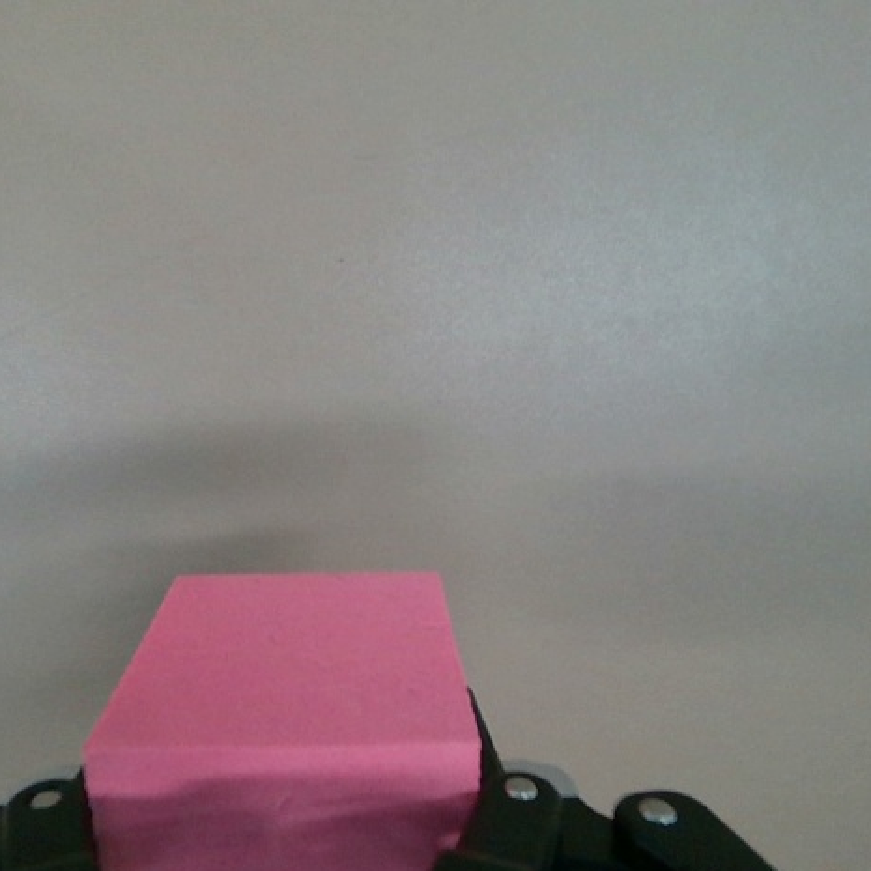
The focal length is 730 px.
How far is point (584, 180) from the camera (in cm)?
29.7
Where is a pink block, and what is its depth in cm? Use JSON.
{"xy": [283, 748], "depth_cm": 10.5}
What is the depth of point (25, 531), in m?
0.33
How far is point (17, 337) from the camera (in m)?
0.32
